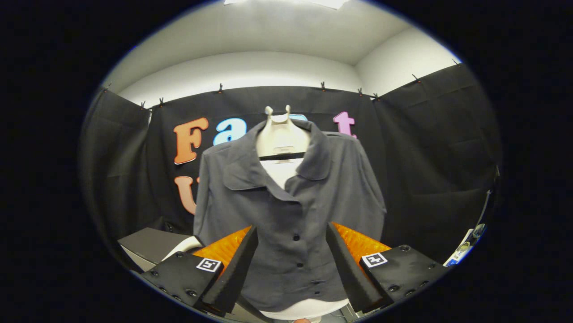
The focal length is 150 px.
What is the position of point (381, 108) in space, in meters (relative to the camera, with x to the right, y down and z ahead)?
(0.853, -0.620, 1.058)

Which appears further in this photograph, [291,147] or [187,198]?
[187,198]

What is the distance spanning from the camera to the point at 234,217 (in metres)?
0.262

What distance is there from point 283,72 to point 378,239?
1.634 meters

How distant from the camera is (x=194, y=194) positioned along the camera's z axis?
2.753 ft

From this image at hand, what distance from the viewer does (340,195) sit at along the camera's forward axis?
296mm

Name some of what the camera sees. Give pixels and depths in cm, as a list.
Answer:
- white mannequin torso (281, 134): 32.2 cm
- dark grey shirt (286, 210): 27.2 cm
- small square marker tag (209, 264): 5.8 cm

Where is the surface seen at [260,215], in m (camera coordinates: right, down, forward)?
(-0.055, 0.107, 0.267)

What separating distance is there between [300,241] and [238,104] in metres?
1.057

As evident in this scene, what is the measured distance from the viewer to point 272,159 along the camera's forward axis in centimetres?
30.2

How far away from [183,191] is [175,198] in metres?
0.121

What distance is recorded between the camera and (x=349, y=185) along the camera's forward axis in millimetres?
300

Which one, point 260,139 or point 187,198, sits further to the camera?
point 187,198

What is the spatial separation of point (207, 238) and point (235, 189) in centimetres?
13.5

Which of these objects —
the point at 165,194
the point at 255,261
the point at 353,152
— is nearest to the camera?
the point at 255,261

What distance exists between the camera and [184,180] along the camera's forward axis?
2.723 ft

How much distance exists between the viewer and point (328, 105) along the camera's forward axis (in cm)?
103.9

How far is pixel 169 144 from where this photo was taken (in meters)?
0.808
